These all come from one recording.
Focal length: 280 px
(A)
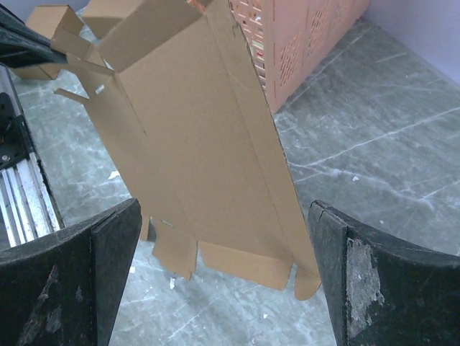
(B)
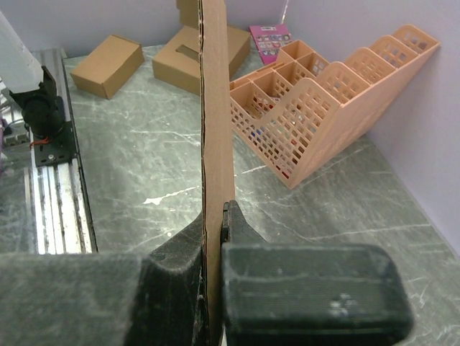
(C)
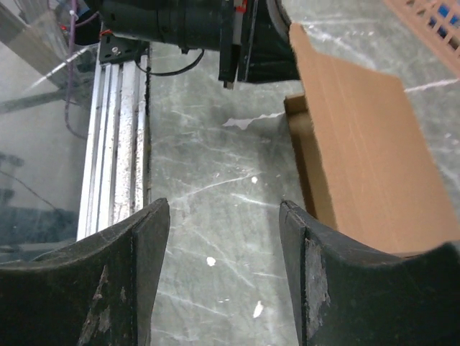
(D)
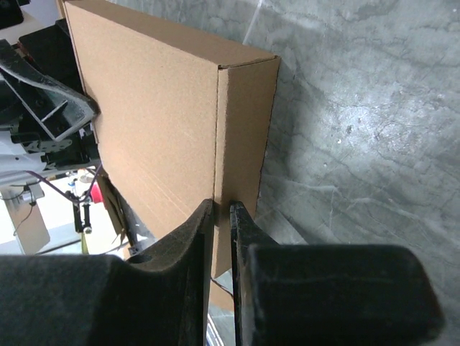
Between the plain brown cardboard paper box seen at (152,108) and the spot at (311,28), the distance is 10 cm.
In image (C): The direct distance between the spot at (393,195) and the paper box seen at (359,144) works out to 5 cm.
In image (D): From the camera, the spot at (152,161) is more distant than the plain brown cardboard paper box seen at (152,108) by 3 cm.
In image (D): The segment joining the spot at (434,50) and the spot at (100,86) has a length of 22 cm.
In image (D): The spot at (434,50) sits 7 cm from the camera.
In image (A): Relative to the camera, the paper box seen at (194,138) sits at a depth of 23 cm.
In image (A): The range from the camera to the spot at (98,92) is 34 cm.
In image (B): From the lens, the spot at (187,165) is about 66 cm away.
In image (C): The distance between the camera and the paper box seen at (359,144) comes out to 23 cm.
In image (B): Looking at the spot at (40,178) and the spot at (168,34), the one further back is the spot at (168,34).
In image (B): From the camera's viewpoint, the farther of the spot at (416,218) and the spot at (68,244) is the spot at (416,218).
